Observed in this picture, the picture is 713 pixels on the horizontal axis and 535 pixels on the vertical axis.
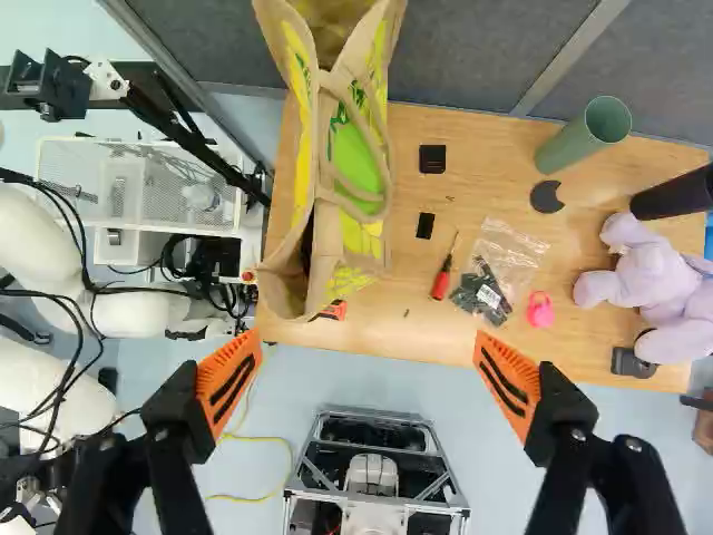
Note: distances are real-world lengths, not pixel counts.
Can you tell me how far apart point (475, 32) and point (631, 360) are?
29.87 inches

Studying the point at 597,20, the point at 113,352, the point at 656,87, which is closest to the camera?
the point at 597,20

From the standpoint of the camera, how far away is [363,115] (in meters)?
0.46

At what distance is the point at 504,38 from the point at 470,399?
1.31m

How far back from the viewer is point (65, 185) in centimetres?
68.1

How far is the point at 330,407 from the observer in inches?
50.65

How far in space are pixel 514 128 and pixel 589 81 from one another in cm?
15.3

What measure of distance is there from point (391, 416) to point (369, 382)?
185mm

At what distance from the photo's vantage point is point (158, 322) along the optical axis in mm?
555

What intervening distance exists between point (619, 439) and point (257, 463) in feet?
5.23

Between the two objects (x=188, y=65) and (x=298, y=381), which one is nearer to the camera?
(x=188, y=65)

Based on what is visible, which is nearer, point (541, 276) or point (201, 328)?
point (541, 276)

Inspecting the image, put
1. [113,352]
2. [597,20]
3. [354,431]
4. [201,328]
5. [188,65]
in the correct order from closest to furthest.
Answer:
1. [597,20]
2. [188,65]
3. [201,328]
4. [354,431]
5. [113,352]

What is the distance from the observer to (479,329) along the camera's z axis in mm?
616

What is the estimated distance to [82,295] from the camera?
50.8 cm

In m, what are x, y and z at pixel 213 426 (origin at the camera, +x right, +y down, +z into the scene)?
(-0.071, 0.069, 0.124)

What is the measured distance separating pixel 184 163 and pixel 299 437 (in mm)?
1239

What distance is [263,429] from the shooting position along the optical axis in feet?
4.28

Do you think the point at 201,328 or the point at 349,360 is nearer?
the point at 201,328

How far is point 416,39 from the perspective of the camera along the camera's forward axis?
1.623 ft

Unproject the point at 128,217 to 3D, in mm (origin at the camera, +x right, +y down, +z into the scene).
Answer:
(-654, -168, 731)

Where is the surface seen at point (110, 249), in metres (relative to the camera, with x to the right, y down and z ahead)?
(-0.707, -0.082, 0.732)

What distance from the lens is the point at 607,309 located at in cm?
61.5
